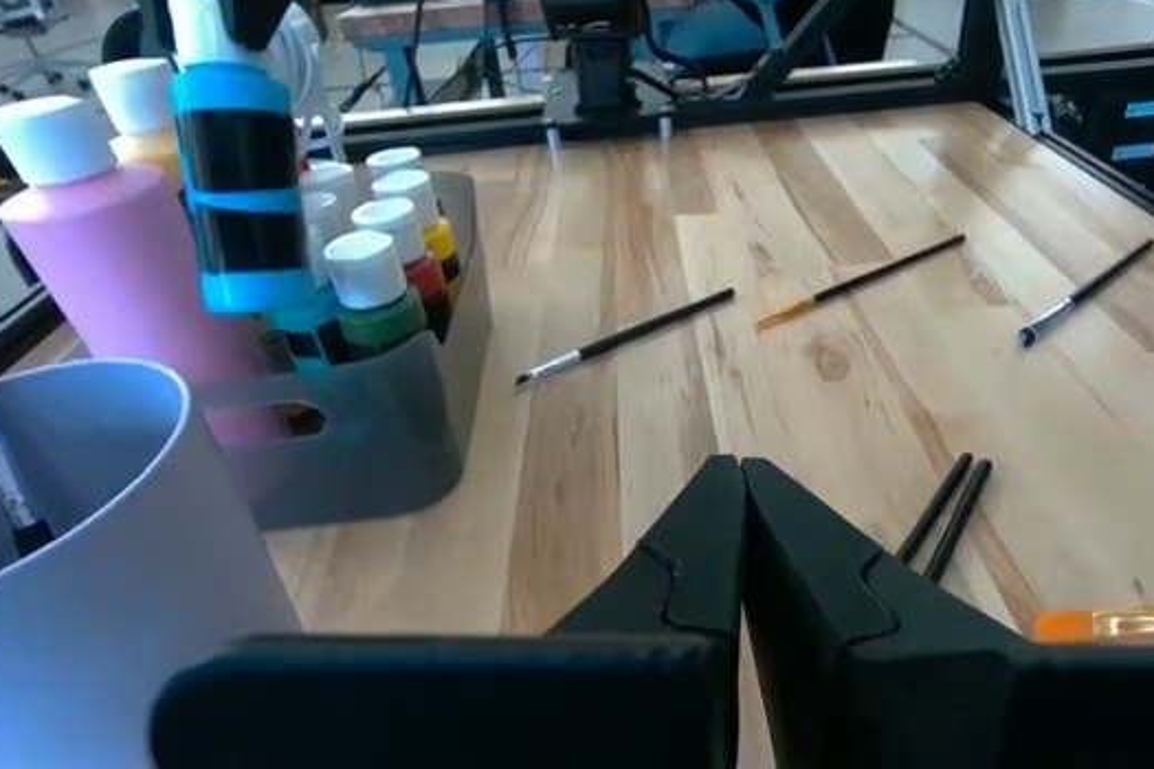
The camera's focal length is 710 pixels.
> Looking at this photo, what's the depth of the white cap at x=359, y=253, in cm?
27.1cm
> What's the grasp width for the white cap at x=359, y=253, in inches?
1.0in
